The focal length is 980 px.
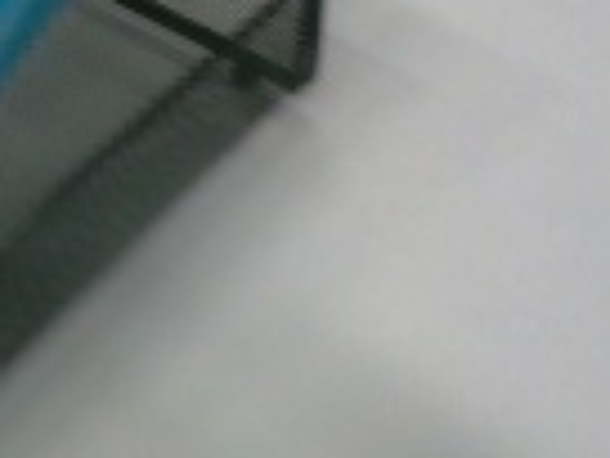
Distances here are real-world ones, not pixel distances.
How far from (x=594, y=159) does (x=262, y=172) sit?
0.109m

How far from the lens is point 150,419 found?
26.0 cm

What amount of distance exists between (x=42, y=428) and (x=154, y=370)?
0.115 feet

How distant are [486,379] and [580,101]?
0.391ft

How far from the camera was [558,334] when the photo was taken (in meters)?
0.288

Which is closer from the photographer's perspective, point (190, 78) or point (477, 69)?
point (190, 78)

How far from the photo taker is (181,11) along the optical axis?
35.1 cm

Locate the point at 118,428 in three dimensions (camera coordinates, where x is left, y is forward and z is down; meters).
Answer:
(0.051, 0.258, 0.054)

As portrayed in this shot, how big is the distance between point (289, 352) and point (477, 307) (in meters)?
0.058

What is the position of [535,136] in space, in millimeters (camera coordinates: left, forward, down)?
(-76, 336, -30)

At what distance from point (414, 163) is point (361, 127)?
0.075ft

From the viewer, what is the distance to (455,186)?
321 mm

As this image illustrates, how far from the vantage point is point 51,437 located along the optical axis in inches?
10.01

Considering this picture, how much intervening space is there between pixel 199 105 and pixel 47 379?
4.47 inches

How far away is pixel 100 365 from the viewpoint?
0.269 metres

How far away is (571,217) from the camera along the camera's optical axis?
1.035 feet

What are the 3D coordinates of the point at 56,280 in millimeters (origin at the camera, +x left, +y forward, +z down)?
(74, 285, 15)

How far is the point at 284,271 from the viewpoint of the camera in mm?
295

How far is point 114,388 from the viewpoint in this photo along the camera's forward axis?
10.45 inches

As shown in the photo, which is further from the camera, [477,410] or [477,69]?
[477,69]
